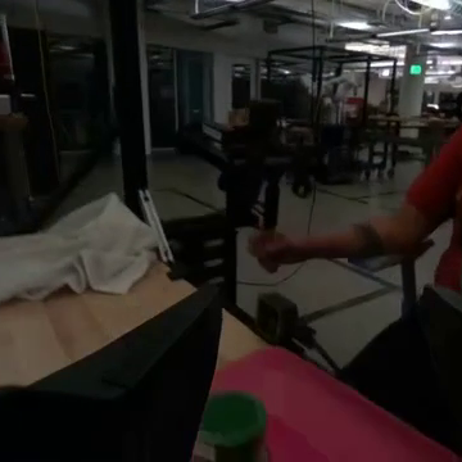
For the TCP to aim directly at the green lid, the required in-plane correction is 4 cm left and 13 cm down.
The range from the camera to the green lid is 24 cm.
